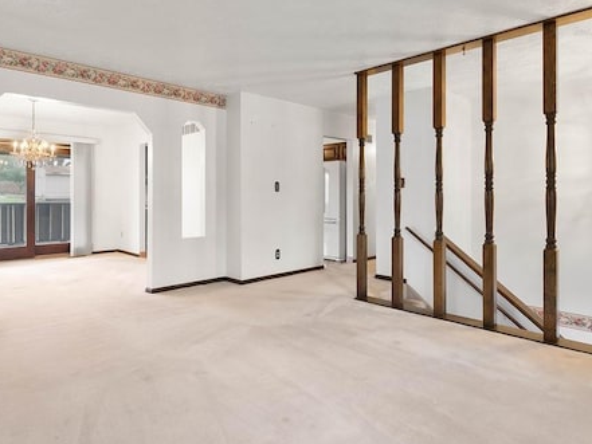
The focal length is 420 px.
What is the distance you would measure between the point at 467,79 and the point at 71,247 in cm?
729

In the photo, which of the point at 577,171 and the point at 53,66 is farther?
the point at 577,171

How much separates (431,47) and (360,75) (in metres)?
0.90

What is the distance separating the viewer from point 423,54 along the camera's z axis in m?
4.20

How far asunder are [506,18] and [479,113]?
9.71ft

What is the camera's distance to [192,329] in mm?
3674

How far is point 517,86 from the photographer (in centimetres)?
570

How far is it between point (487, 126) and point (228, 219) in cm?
326

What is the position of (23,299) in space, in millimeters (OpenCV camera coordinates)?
(-3102, 888, 4514)

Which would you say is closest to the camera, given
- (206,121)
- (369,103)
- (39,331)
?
(39,331)

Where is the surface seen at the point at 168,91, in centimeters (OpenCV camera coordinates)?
(-158, -161, 495)

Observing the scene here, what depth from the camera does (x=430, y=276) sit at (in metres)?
5.65

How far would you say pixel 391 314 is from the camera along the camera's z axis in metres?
4.34

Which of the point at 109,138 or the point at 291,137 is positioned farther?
the point at 109,138

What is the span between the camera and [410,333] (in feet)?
12.4

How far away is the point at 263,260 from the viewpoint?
580 cm

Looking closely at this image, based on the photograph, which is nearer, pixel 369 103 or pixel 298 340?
pixel 298 340

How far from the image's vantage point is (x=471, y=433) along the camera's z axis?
88.8 inches

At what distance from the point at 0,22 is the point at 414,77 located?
4.31 m

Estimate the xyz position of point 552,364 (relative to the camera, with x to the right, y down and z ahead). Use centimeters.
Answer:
(176, 98, 321)

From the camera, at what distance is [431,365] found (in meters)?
3.10

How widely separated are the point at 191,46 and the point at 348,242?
16.3 feet

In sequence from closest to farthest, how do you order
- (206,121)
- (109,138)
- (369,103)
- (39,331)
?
(39,331), (206,121), (369,103), (109,138)
